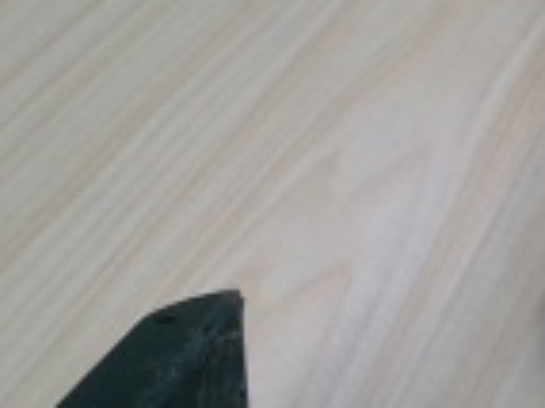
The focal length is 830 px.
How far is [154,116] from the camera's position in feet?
0.84

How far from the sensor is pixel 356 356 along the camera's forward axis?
185 mm

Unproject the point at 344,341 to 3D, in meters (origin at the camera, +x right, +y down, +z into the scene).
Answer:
(0.017, 0.031, 0.189)

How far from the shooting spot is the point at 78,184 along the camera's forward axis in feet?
0.80

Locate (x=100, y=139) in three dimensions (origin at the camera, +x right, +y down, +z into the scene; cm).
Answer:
(-4.7, -1.8, 25.5)

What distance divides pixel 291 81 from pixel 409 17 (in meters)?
0.04

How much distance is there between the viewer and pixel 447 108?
0.23m

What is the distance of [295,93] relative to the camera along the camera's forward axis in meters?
0.25

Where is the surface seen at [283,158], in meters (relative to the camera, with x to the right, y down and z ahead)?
(0.004, -0.012, 0.231)

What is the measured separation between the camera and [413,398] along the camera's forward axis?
0.572 ft

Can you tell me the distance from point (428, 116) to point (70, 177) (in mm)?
101

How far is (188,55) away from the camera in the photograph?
270 mm

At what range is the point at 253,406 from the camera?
18.4 centimetres

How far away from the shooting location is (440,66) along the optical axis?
240 mm

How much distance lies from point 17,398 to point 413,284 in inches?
3.74

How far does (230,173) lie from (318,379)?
70 millimetres

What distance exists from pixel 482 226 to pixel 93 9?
0.16 m

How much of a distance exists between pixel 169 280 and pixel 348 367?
0.05 m
